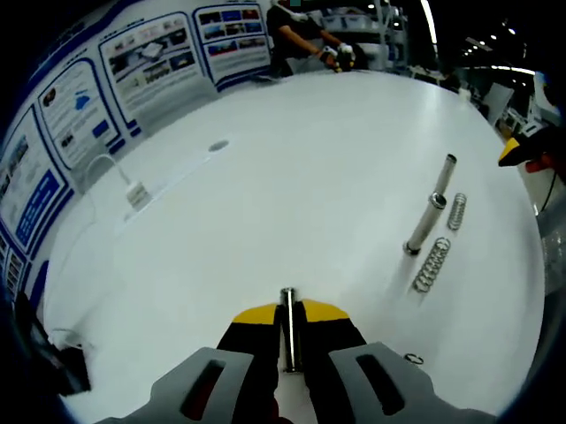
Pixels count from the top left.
What is the distance between the camera and the surface at [239, 290]?
13.5 centimetres
What is the distance between the camera and the pin @ [287, 330]?
10.2 centimetres
What is the distance between the camera and the surface at [266, 190]?
20.7 centimetres
